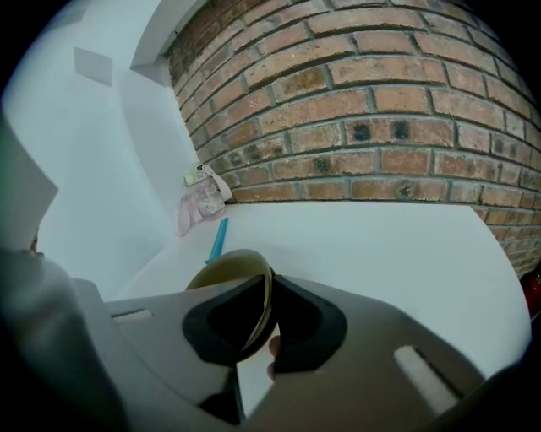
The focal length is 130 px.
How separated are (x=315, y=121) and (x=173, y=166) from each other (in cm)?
46.1

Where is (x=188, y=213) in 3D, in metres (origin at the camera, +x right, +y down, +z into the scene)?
(-0.287, -0.002, 0.407)

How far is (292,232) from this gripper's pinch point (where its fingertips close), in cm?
15.1

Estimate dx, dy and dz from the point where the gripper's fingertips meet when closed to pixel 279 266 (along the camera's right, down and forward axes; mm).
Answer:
(22, 29, 83)

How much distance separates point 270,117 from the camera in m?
0.25

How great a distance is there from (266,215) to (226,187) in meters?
0.16

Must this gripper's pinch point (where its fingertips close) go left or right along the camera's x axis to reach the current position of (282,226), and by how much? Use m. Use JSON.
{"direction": "right", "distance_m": 0.034}

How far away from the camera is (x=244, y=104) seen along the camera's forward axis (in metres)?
0.25

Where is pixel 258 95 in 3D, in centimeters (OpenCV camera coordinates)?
(-2.7, -26.8, 22.6)

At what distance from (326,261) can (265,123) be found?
0.31 m

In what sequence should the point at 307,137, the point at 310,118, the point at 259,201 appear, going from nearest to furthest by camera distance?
the point at 310,118 < the point at 307,137 < the point at 259,201

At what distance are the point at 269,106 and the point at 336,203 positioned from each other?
0.888ft

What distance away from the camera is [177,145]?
37.0 cm

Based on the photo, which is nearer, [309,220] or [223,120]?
[309,220]

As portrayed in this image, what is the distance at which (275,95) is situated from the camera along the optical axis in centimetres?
21.4

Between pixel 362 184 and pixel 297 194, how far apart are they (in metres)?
0.16

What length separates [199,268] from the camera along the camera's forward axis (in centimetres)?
22.6

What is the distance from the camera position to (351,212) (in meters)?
0.24

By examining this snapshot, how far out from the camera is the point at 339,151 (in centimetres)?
22.5

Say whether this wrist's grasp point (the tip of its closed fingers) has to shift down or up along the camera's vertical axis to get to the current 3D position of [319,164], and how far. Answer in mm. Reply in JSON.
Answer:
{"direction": "up", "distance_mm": 161}

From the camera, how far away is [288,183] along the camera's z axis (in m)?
0.32

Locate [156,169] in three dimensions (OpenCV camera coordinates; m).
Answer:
(-0.376, -0.148, 0.327)

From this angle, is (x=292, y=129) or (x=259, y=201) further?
(x=259, y=201)

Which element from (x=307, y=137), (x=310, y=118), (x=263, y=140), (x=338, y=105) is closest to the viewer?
(x=338, y=105)

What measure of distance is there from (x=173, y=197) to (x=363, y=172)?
55.7cm

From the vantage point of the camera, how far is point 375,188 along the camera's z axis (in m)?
0.22

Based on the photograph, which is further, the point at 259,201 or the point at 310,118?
the point at 259,201
